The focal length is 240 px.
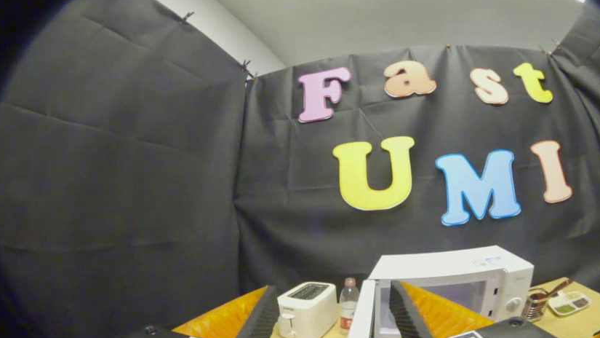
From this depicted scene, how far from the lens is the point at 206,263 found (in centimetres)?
88.2

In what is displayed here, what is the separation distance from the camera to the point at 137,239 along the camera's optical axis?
2.158 feet

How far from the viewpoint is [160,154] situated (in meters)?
0.822

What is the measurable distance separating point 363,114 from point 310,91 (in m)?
0.359

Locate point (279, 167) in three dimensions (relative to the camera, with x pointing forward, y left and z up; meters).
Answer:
(1.114, 0.099, 0.006)

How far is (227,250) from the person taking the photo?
998 mm

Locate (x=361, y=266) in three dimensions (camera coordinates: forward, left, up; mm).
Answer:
(840, -241, -446)

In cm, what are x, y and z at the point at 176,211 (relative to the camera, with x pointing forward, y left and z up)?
(83.6, 50.7, -18.5)

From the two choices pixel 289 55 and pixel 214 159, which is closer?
pixel 214 159

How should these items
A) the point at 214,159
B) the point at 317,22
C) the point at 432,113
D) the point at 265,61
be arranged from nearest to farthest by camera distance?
the point at 432,113 → the point at 214,159 → the point at 317,22 → the point at 265,61

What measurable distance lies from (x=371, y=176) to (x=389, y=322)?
2.128 feet

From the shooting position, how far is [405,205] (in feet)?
2.759

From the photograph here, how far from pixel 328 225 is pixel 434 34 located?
2.527 m

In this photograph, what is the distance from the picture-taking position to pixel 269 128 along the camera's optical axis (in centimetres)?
123.2

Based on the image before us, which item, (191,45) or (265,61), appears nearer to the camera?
(191,45)

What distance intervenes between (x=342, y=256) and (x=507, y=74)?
1.363 metres

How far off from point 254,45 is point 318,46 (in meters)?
0.772

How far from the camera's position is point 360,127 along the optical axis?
1034mm

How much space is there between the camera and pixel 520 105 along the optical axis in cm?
70.7

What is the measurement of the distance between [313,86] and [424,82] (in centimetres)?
60.4

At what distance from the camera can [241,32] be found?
85.19 inches

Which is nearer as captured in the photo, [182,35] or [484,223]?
[484,223]

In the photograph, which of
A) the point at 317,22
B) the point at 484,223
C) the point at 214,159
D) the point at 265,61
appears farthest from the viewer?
the point at 265,61
